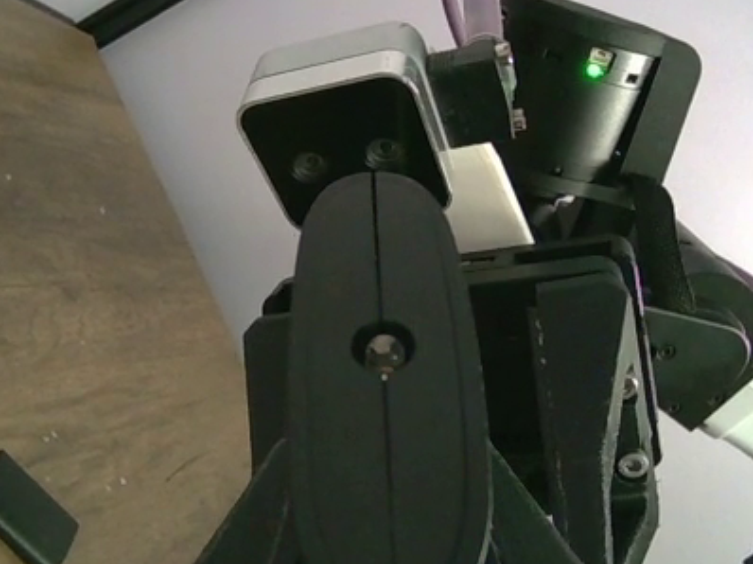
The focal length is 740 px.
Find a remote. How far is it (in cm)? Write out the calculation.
Position in the image: (23, 513)
Endpoints: (0, 537), (47, 491)
Apparent size = √((47 − 0)² + (537 − 491)²) = 66 px
True size ≈ 3.6 cm
Distance from the camera = focal length × true size / apparent size = 740 × 3.6 / 66 = 40.4 cm
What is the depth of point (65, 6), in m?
0.81
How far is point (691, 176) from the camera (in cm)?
76.2
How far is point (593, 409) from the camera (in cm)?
14.1
